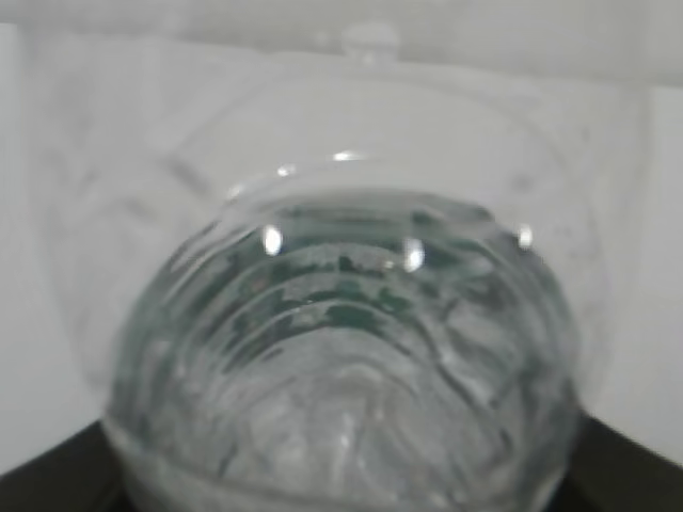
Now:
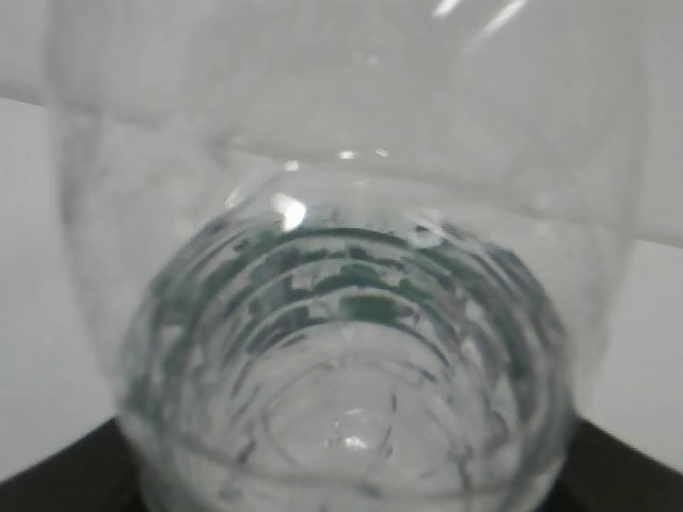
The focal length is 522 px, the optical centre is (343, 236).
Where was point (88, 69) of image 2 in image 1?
out of view
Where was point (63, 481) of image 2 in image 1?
on the gripper
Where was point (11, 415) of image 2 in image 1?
out of view
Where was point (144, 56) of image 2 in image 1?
out of view
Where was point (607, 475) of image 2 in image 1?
on the gripper
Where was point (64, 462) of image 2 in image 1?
on the gripper
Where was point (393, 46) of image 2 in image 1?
out of view
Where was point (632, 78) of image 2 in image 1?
out of view
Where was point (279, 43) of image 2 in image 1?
out of view
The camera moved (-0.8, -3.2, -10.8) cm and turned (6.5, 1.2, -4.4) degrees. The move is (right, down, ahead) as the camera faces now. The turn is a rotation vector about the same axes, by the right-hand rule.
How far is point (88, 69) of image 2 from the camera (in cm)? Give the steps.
Same point in image 1: out of view, so can't triangulate
Depth by eye ≈ 43.9 cm
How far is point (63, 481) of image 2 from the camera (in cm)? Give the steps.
Same point in image 1: it moves with the camera, so can't triangulate
Depth by eye ≈ 6.4 cm
